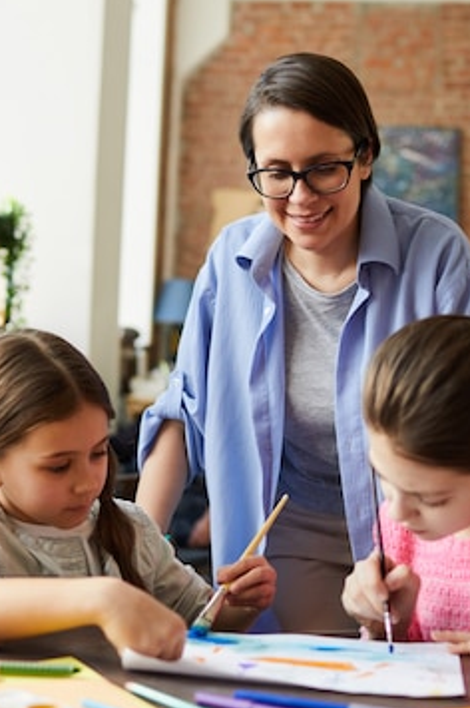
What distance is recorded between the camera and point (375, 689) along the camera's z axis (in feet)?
3.55

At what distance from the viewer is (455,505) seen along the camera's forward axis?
1342 millimetres

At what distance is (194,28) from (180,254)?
144 cm

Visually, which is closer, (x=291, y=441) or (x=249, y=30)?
(x=291, y=441)

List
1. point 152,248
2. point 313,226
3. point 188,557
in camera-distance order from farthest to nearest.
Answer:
point 152,248
point 188,557
point 313,226

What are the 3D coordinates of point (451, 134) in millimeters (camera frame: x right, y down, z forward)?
(1351, -1370, 7387)

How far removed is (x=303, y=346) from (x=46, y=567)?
0.71 meters

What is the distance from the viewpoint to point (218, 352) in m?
2.05

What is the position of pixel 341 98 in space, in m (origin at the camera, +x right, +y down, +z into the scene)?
(0.16, -0.39, 1.81)

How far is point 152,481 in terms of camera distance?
6.69 ft

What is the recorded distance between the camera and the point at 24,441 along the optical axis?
4.81 ft

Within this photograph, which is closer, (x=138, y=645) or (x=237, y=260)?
(x=138, y=645)

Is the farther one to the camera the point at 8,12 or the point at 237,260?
the point at 8,12

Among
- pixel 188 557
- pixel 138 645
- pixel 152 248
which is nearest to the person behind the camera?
pixel 138 645

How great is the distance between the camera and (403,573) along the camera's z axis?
54.3 inches

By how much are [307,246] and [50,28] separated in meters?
3.03

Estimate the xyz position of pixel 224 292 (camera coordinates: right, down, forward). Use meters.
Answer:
(-0.02, -0.11, 2.05)

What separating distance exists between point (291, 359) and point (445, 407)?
28.3 inches

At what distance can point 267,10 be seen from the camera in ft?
25.0

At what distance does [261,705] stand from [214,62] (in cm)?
705

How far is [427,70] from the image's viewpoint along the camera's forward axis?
24.6 ft

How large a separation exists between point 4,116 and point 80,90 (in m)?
0.31

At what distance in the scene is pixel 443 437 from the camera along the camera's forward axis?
51.4 inches
